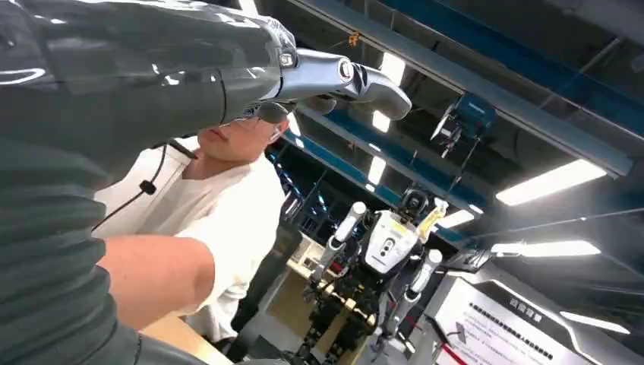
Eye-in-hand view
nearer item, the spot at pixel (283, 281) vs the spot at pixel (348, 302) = spot at pixel (348, 302)
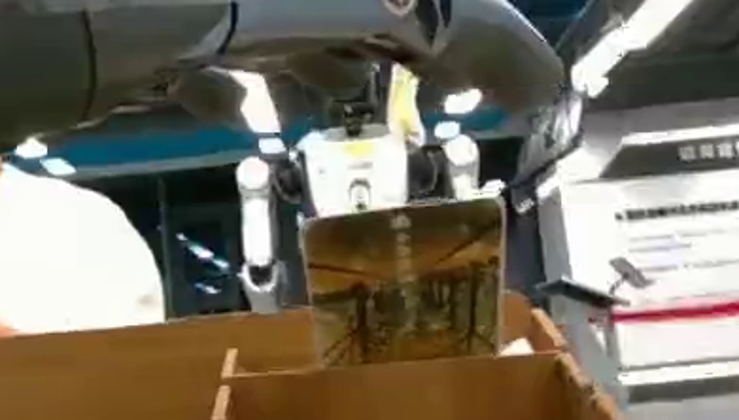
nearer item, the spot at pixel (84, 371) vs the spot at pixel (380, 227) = spot at pixel (380, 227)
